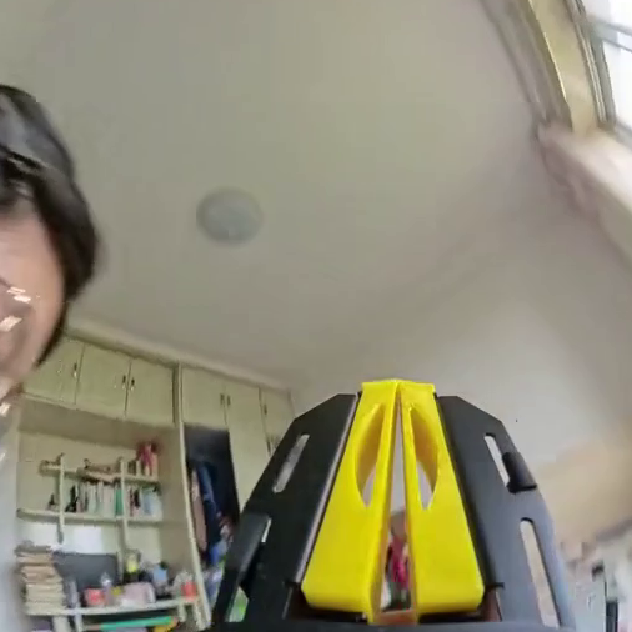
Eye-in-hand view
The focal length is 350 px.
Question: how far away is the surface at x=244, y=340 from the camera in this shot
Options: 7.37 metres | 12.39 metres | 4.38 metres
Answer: 4.38 metres

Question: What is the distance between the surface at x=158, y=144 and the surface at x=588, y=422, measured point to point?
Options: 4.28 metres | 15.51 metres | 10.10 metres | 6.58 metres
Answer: 4.28 metres

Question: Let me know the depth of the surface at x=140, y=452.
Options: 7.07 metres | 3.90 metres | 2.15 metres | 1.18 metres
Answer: 3.90 metres

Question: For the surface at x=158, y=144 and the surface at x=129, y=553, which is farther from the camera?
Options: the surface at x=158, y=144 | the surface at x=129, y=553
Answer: the surface at x=129, y=553

